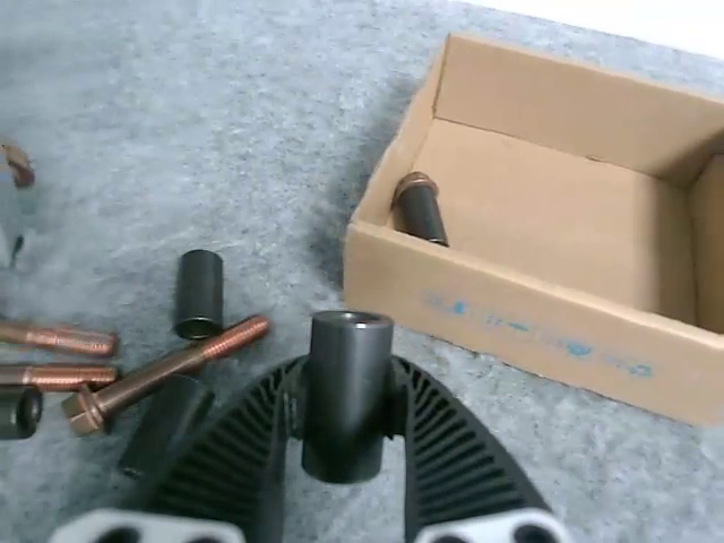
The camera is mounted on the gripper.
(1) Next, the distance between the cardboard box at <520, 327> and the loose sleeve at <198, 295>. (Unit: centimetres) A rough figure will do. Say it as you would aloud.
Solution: Twelve centimetres
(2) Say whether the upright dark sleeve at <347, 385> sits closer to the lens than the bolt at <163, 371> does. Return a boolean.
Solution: True
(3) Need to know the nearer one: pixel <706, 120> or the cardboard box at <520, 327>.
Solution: The cardboard box at <520, 327>
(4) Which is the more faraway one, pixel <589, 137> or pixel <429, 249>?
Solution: Pixel <589, 137>
